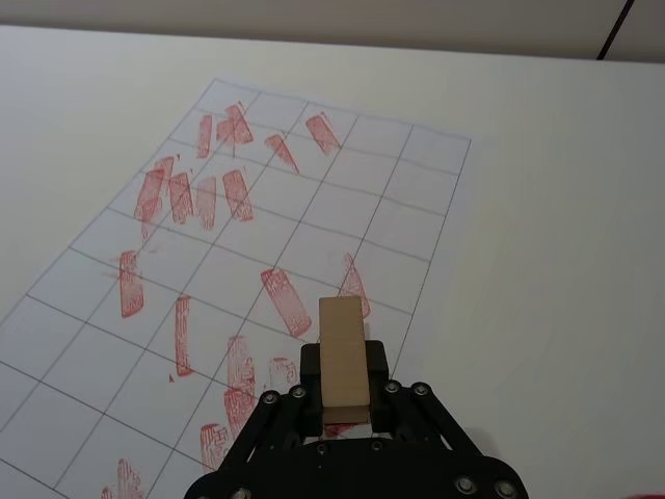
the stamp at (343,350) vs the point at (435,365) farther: The point at (435,365)
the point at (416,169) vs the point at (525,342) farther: The point at (416,169)
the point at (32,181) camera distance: 11.2 inches
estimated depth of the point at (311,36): 13.4 inches
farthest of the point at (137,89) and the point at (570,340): The point at (137,89)
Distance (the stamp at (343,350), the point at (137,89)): 11.3 inches
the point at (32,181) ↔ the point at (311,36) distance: 9.4 inches
